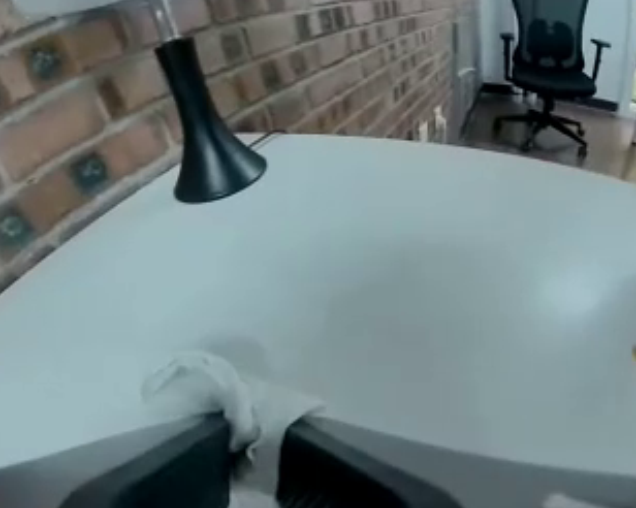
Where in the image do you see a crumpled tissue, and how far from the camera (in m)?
(201, 387), 0.107 m

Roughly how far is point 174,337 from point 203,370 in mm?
57

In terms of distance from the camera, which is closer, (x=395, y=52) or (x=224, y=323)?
(x=224, y=323)

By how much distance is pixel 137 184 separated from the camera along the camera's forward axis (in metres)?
0.314

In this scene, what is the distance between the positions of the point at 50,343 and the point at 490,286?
0.877 ft

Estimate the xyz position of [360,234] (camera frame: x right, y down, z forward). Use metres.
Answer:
(0.027, -0.012, 0.202)

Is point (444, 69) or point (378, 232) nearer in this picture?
point (378, 232)

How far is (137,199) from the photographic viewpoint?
29.7 cm

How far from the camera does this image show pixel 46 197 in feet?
0.754

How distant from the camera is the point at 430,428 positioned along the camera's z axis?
0.110 meters

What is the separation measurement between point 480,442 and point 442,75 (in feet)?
5.346

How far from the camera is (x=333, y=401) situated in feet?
0.400

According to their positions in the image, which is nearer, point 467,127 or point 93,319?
point 93,319

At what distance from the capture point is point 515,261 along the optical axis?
16.8cm

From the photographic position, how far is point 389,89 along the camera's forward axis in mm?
855

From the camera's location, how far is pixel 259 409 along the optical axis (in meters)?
0.106

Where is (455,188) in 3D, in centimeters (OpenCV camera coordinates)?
(10.2, -4.7, 22.8)

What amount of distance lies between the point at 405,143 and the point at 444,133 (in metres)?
1.432
